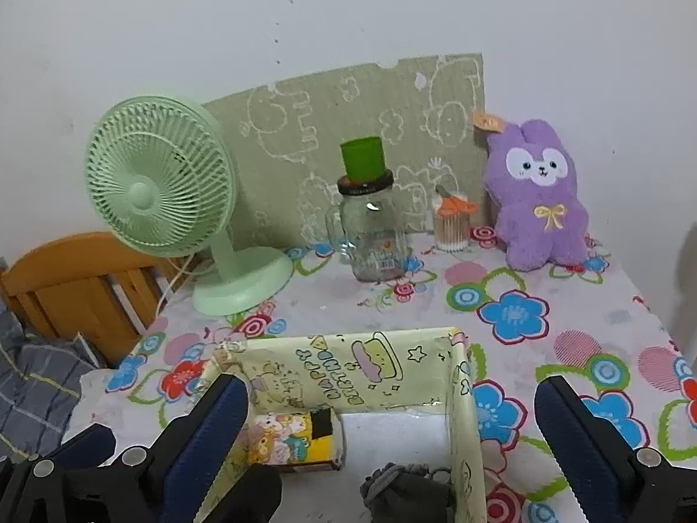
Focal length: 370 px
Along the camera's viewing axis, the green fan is 33.0 cm out.
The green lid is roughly 4.9 cm across.
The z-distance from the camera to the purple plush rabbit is 45.4 cm.
